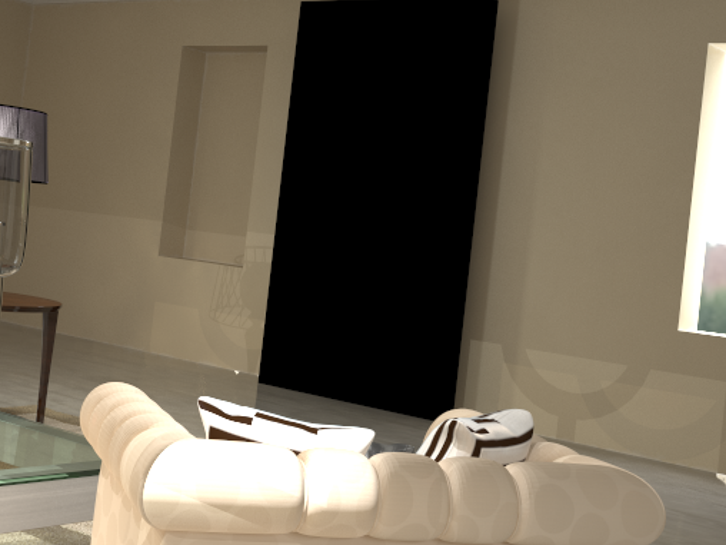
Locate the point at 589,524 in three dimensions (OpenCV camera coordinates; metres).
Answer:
(0.35, 0.39, 2.02)

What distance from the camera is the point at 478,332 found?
6608mm

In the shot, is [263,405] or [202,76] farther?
[202,76]

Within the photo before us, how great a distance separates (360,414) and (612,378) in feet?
4.00

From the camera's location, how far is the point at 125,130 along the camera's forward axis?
26.6ft

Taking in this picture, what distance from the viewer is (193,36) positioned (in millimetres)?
7814

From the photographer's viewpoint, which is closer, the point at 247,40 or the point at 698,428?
the point at 698,428

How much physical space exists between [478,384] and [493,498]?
465cm

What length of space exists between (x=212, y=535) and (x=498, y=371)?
4752 millimetres

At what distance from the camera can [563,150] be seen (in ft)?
20.9

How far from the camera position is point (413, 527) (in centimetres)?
193

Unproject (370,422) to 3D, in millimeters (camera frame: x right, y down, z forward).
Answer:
(33, 711, 6100)

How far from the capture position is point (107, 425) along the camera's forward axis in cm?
210

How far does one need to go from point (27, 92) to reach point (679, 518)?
569 centimetres

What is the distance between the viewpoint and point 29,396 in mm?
5556

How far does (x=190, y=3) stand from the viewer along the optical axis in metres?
7.84

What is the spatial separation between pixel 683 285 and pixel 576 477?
416 centimetres

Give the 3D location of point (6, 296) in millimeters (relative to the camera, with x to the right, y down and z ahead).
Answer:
(-1309, 92, 4569)

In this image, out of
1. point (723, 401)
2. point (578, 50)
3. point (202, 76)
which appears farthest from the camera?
point (202, 76)

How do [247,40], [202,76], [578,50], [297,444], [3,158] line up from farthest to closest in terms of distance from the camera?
[202,76]
[247,40]
[578,50]
[3,158]
[297,444]

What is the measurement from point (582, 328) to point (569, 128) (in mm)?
987

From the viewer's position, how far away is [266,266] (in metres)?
7.40

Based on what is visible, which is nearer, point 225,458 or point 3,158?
point 225,458
